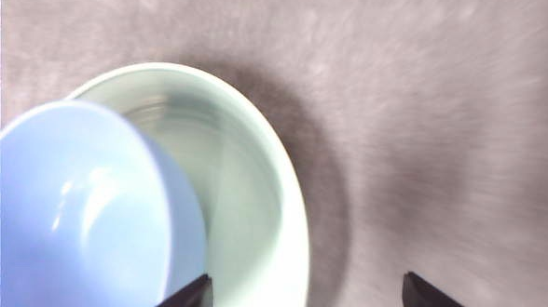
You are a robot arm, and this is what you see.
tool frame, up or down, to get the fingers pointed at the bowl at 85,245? For pointing at the bowl at 85,245, the required vertical shift in the gripper's own frame is down.
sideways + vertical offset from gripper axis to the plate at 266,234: Move the gripper 20 mm to the left and 22 mm down.
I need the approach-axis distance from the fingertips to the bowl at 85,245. 101 mm along the approach axis.
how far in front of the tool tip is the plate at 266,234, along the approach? 74 mm more.
